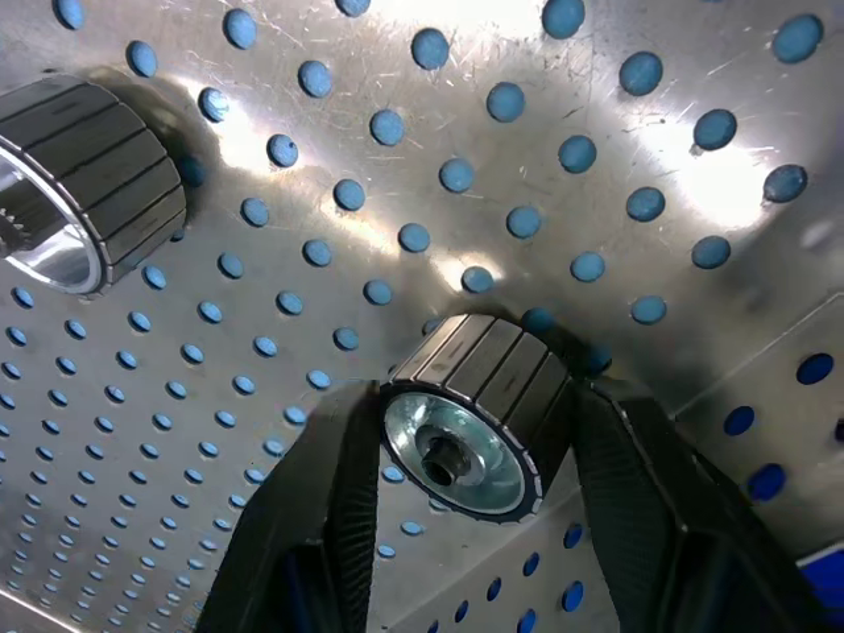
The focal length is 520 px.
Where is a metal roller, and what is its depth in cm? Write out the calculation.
Location: (92, 197)
Opposite edges: (92, 85), (92, 292)
Size in pixels = 292 − 85 = 207 px
True size ≈ 3.7 cm
Distance = focal length × true size ÷ size in pixels = 520 × 3.7 ÷ 207 = 9.3 cm
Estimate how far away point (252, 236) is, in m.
0.111
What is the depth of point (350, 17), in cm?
8.4
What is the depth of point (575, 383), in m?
0.106
